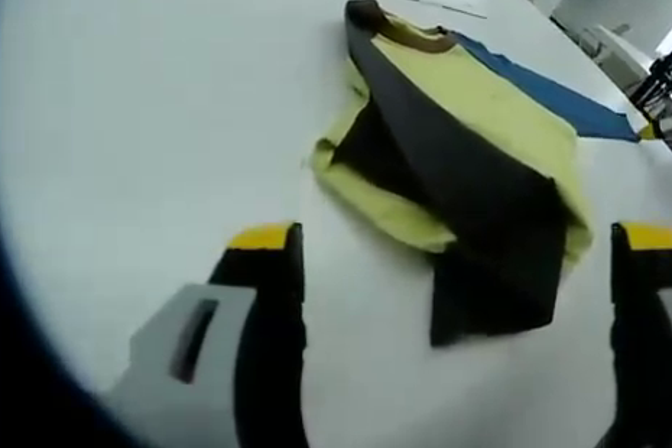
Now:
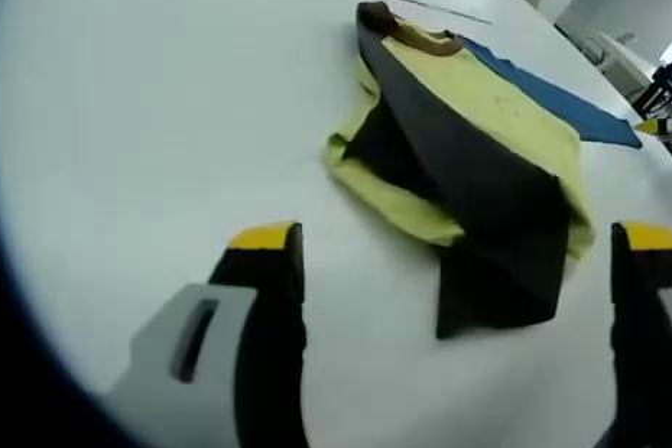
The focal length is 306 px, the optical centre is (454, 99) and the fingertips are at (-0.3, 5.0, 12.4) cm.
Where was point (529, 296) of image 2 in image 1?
[525, 301]
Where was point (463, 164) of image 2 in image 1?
[455, 166]
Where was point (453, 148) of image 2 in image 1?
[444, 150]
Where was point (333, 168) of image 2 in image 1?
[321, 173]
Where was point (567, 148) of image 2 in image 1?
[563, 145]
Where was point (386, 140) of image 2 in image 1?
[376, 144]
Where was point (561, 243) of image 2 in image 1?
[558, 246]
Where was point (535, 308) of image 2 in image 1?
[531, 313]
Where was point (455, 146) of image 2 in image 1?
[447, 148]
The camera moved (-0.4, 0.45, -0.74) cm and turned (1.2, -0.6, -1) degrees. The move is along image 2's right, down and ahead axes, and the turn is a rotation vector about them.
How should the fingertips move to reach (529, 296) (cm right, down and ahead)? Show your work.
Match in image 1: (525, 301)
Lens distortion: too large to triangulate
Estimated depth ≈ 15.1 cm
Right of the camera ≈ 4.5 cm
Down from the camera ≈ 11.8 cm
Offset = (right, down, depth) - fingertips = (4.5, 11.8, 15.1) - (-0.3, 5.0, 12.4) = (4.8, 6.8, 2.7) cm
If I closed now, would that point be between the fingertips? no
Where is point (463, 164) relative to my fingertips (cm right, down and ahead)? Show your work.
Match in image 1: (455, 166)
Lens distortion: small
With the camera's turn undone = (455, 166) rotated by (-1.2, 0.6, 1) degrees = (457, 173)
Shift in y = 173 - 164 = 9 px, too small to triangulate
Estimated depth ≈ 19.1 cm
Right of the camera = (x - centre x) * depth / focal length = (463 - 454) * 19.1 / 306 = 0.6 cm
Down from the camera = (y - centre y) * depth / focal length = (164 - 99) * 19.1 / 306 = 4.1 cm
Offset = (right, down, depth) - fingertips = (0.6, 4.1, 19.1) - (-0.3, 5.0, 12.4) = (0.9, -0.9, 6.7) cm
If I closed now, would that point be between the fingertips? no
